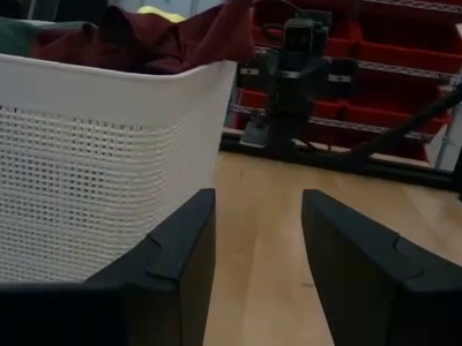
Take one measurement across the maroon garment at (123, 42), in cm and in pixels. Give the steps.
True span ~ 17.0 cm
Edges: (31, 53), (250, 28)
Apparent span = sqrt((250 - 31)**2 + (53 - 28)**2) = 220 px
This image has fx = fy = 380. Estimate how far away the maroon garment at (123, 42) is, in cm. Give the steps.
Depth = focal length * true span / apparent span = 380 * 17.0 / 220 = 29.4 cm
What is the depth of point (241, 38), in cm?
29.4
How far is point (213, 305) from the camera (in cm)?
35.6
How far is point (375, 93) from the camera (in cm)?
227.9
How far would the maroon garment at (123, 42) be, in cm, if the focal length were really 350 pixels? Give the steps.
Depth = focal length * true span / apparent span = 350 * 17.0 / 220 = 27.0 cm
